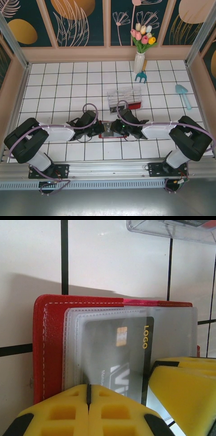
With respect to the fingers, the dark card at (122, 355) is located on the right.
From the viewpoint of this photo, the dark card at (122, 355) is 105mm away.
